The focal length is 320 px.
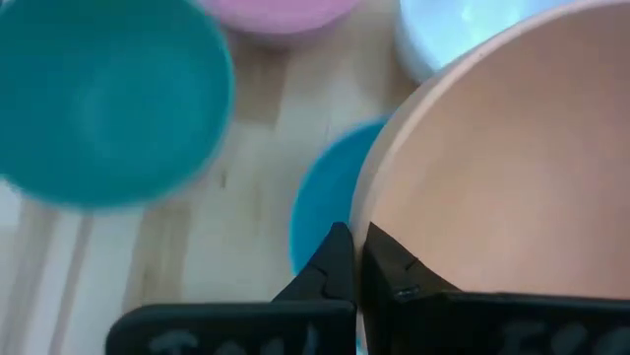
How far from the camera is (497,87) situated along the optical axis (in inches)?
4.40

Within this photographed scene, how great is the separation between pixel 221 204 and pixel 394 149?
0.196 metres

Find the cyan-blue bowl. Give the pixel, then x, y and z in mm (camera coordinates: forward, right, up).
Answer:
(325,201), at (209, 6, -14)

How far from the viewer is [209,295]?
249 millimetres

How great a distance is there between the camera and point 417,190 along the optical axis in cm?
11.9

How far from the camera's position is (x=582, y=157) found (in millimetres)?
132

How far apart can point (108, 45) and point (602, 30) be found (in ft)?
0.906

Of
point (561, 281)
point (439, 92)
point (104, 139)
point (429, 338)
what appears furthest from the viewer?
point (104, 139)

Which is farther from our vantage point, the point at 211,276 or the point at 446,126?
the point at 211,276

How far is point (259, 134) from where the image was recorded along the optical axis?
0.264 meters

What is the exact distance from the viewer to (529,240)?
0.140 meters

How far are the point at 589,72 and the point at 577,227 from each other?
0.067 meters

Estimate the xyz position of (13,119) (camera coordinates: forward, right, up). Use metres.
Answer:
(0.193, -0.184, 0.036)

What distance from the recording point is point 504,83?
0.111m

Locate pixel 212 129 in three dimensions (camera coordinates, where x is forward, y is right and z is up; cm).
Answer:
(22.1, -7.2, 3.4)

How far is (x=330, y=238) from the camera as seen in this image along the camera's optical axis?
3.59 inches

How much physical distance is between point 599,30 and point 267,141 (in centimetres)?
20.9

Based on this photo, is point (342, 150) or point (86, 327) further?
point (86, 327)
